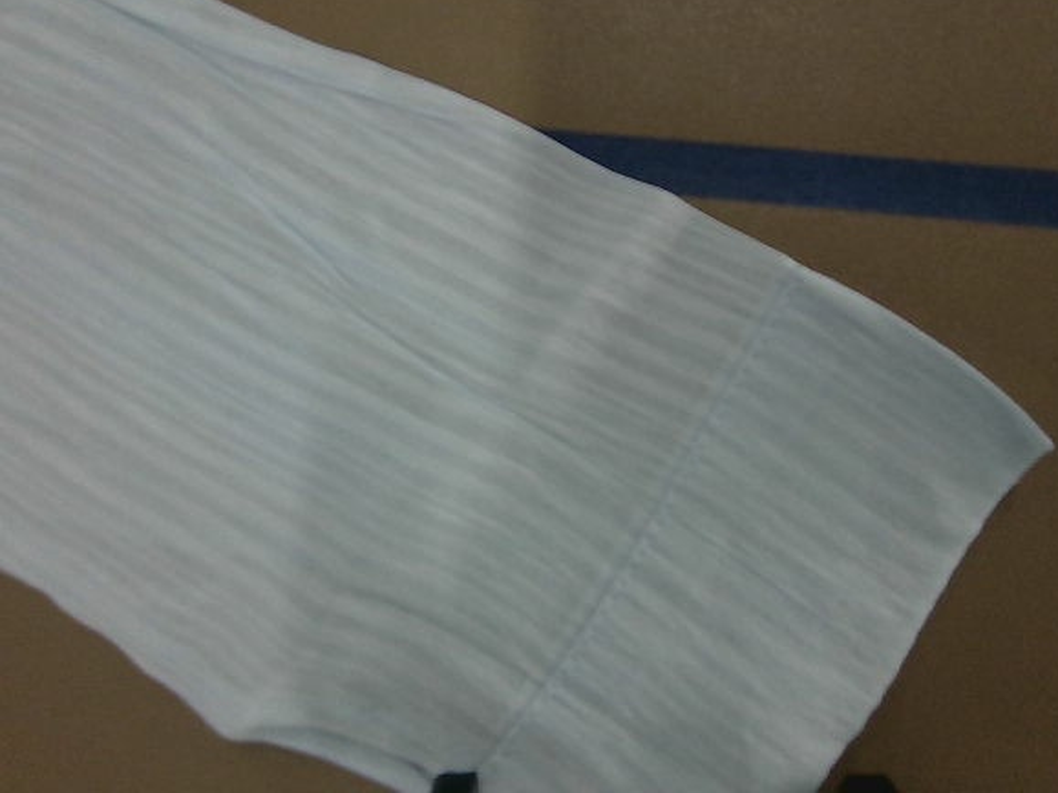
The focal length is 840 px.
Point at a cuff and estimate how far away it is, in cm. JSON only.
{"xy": [786, 518], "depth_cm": 14.7}
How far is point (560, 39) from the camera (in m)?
0.15
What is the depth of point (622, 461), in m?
0.15
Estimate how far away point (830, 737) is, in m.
0.15
